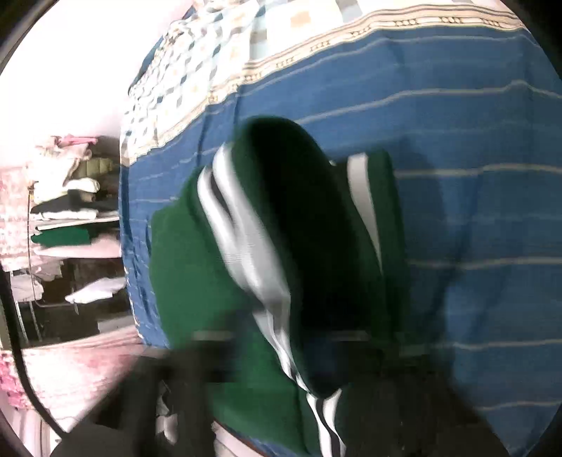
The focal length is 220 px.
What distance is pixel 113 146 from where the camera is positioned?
1.477 metres

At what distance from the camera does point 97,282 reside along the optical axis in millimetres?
1367

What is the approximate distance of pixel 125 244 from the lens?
2.282 ft

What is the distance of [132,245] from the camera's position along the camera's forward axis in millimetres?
600

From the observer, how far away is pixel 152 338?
0.578 meters

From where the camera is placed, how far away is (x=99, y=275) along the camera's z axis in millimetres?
1394

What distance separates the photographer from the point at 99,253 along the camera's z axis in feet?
4.471

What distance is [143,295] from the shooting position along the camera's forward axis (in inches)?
22.69
